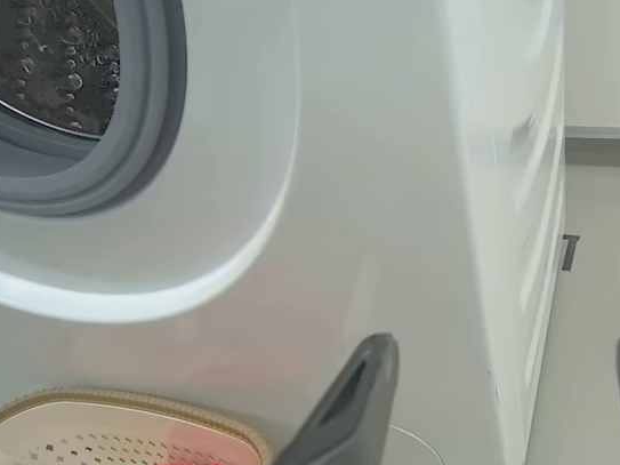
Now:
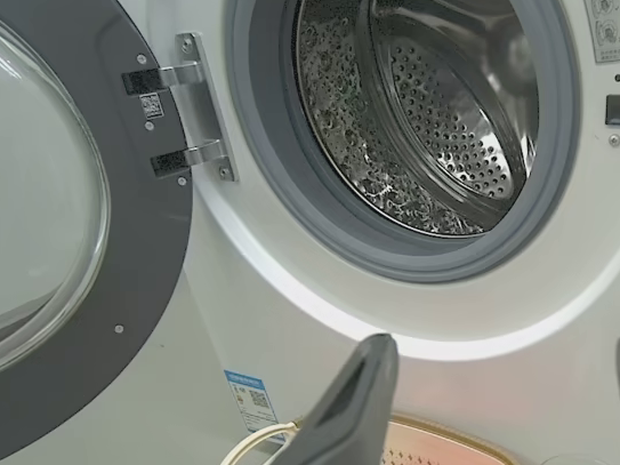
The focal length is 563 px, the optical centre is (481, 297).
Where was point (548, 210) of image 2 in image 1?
[176, 74]
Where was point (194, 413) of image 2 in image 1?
out of view
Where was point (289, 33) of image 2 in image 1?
out of view
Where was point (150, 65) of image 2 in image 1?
out of view
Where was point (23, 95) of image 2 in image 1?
out of view
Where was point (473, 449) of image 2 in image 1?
[212, 428]
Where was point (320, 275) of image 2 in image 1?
out of view
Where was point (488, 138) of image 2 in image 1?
out of view
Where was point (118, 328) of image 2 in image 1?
out of view
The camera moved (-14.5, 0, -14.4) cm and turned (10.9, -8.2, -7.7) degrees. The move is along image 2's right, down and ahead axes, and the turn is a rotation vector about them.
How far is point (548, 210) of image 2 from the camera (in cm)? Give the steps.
Match in image 1: (176, 74)
Lens distortion: small
With the camera's turn undone = (176, 74) rotated by (-10.9, 8.2, 7.7) degrees = (309, 171)
Disparity in x = 309 - 548 = -239 px
Pixels from centre = 309 - 481 = -172 px
Depth = (focal length * move right - pixels from centre * move ahead) / disparity = (563 * (-14.5) - (-172) * (-14.4)) / (-239) = (-8163.5 - 2476.8) / (-239) = -10640.3 / (-239) = 44.5 cm
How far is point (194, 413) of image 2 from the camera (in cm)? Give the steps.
Match in image 1: out of view, so can't triangulate
Estimated depth ~ 83.7 cm
